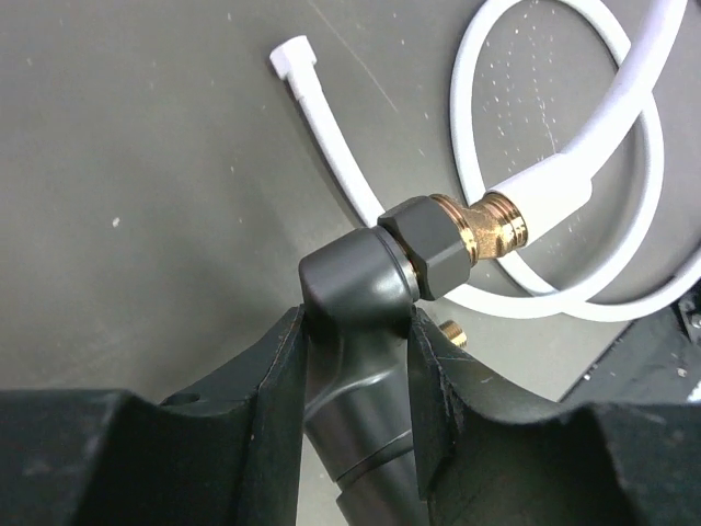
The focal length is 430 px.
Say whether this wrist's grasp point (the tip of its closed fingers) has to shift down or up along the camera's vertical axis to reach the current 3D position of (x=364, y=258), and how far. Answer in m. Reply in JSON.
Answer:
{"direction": "up", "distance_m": 0.021}

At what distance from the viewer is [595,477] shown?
3.5cm

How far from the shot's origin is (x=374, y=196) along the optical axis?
0.253m

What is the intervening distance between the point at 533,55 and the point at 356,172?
187mm

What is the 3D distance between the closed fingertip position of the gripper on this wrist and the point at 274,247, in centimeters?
10.8

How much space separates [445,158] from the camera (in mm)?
289

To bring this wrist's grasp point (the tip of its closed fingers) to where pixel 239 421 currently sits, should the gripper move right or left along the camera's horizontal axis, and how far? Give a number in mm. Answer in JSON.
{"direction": "left", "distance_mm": 18}

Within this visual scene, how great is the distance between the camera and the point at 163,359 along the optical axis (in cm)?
21.9

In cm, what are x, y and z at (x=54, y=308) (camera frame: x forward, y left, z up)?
(19.8, 14.1, -2.1)

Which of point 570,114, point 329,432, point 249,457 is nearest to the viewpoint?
point 249,457

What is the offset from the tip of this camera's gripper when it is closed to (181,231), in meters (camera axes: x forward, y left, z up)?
(0.071, 0.091, 0.036)

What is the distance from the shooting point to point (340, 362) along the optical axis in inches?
5.19

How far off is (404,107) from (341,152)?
0.208 feet

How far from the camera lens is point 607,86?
35.8 centimetres

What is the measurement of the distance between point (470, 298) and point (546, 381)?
0.394ft

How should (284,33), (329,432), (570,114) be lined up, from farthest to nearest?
(570,114) > (284,33) > (329,432)

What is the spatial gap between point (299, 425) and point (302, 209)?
0.152 metres

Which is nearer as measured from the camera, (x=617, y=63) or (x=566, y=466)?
(x=566, y=466)

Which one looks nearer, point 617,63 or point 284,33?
point 284,33

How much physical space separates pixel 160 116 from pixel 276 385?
181 millimetres

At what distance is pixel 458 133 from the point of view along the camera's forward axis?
0.923 feet

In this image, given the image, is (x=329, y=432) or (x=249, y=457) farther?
(x=329, y=432)

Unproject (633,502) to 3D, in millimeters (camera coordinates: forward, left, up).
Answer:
(30, -20, -17)

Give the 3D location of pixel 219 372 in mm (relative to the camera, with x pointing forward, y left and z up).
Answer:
(92, 29, -23)

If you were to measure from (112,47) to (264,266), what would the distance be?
130 mm

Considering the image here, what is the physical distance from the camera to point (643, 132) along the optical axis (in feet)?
1.187

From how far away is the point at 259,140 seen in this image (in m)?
0.236
